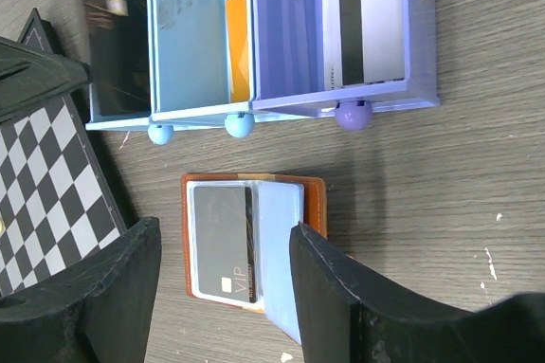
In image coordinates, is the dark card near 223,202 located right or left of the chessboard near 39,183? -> Right
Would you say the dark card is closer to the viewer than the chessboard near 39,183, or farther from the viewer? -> Closer
